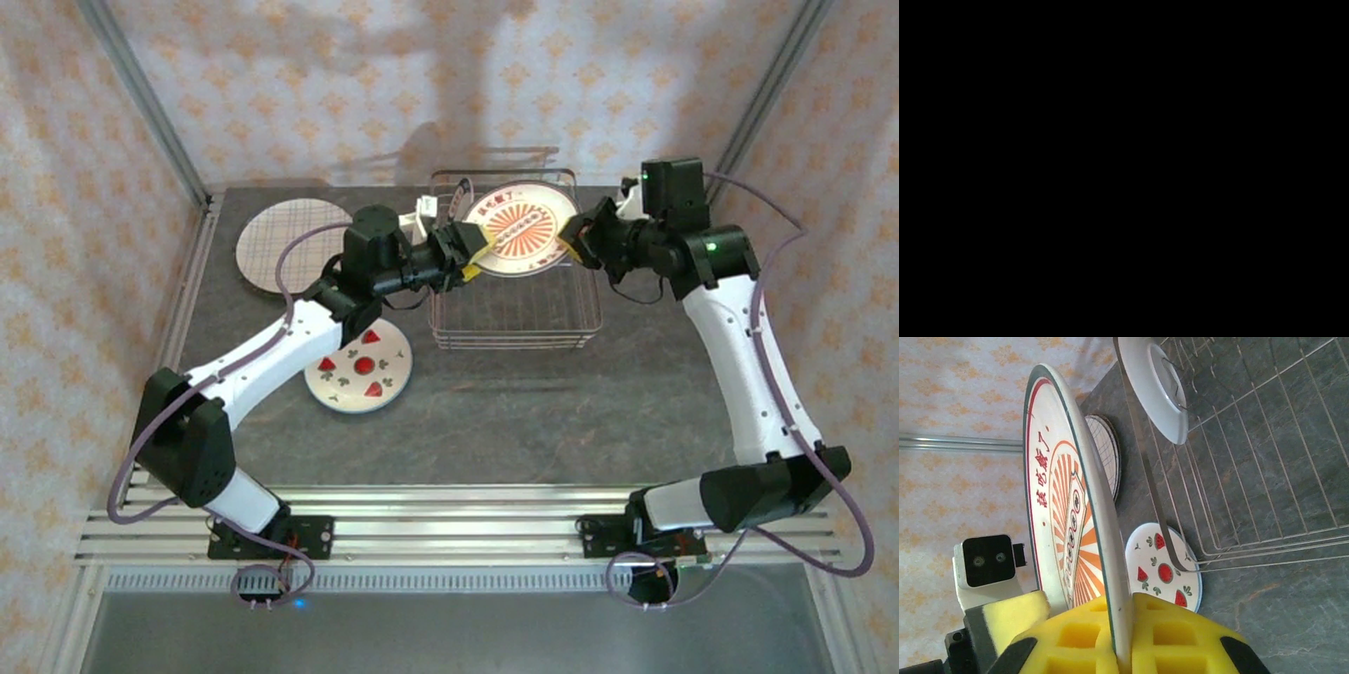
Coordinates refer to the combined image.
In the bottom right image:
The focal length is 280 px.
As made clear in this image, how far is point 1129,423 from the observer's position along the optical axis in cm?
59.8

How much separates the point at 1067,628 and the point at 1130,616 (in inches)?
0.72

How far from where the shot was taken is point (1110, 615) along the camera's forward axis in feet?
0.201

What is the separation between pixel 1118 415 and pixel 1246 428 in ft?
1.023

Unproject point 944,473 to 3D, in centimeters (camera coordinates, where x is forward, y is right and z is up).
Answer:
(75.3, -50.5, 8.4)

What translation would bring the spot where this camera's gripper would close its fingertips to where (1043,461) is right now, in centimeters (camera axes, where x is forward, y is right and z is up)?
(8.0, -5.3, 6.2)

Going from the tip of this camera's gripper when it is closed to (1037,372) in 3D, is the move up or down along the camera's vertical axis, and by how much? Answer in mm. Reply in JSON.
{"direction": "up", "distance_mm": 91}

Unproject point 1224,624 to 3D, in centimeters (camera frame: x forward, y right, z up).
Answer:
(44.7, 15.9, -19.9)

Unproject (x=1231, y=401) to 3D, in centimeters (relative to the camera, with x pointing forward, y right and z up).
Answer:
(40.9, 15.7, 15.3)

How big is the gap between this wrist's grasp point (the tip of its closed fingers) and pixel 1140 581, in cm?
51.6

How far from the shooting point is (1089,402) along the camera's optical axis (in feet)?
2.348

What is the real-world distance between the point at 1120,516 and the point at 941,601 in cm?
49.3

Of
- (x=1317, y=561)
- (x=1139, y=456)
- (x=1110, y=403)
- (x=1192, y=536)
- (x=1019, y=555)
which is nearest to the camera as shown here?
(x=1019, y=555)

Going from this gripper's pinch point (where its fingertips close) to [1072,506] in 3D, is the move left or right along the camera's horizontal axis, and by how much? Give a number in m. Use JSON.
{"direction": "left", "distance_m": 0.028}

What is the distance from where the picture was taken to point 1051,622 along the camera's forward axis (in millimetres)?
70

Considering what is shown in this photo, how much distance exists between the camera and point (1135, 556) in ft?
1.948

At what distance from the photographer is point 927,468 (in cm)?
73.2

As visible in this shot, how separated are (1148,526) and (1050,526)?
37.1 centimetres

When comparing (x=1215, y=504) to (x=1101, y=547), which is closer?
(x=1101, y=547)

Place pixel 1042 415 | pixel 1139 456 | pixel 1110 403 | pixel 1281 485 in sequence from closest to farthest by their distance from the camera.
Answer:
1. pixel 1042 415
2. pixel 1281 485
3. pixel 1139 456
4. pixel 1110 403

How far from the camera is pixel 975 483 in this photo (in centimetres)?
79.4

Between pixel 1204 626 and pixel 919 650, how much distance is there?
31.75 inches

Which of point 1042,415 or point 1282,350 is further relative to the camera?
point 1282,350

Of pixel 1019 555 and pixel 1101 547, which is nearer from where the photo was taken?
pixel 1101 547

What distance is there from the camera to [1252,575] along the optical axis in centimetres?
40.4

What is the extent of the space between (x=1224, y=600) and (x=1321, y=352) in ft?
1.192

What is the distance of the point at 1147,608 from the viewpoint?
7.9 centimetres
